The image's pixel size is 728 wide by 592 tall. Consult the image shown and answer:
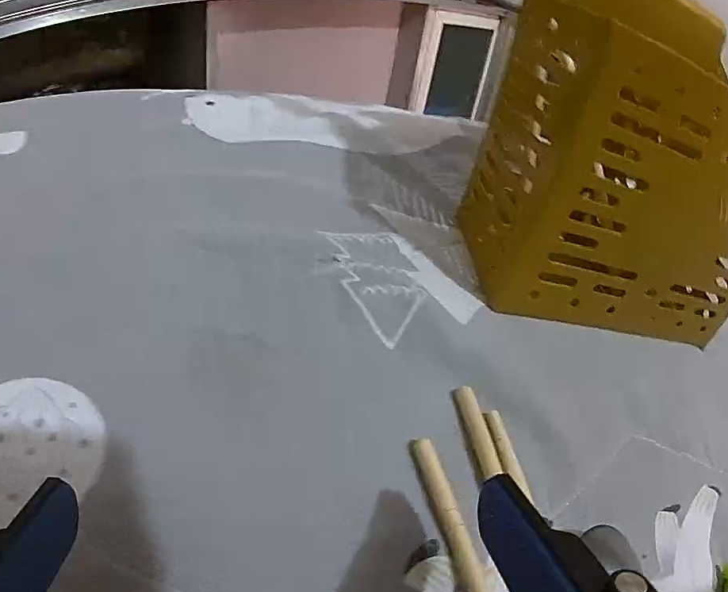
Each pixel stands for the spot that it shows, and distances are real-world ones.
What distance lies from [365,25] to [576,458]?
1148mm

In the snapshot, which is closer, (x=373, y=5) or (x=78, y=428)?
(x=78, y=428)

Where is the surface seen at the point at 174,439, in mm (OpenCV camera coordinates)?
(-55, 42, 132)

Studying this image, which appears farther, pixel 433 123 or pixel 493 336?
pixel 433 123

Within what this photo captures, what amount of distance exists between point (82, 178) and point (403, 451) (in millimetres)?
199

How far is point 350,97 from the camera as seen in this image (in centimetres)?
119.5

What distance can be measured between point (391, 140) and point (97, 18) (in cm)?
74.3

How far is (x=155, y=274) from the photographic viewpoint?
0.18 metres

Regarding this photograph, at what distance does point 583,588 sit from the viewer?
6.8cm

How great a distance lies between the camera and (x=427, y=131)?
309 mm

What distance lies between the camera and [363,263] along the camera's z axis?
207 millimetres

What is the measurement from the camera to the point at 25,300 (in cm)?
15.4

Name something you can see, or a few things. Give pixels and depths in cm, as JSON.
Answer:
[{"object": "yellow slotted utensil holder", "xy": [625, 197], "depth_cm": 17.2}, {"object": "round table", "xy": [157, 285], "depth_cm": 17.4}]

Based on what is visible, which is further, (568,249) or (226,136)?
(226,136)

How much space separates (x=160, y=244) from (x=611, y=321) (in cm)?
20.8

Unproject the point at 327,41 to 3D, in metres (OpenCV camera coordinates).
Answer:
(-0.062, -0.586, 1.023)

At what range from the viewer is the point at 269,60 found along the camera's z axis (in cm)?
95.2

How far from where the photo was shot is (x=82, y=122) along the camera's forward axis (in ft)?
0.84
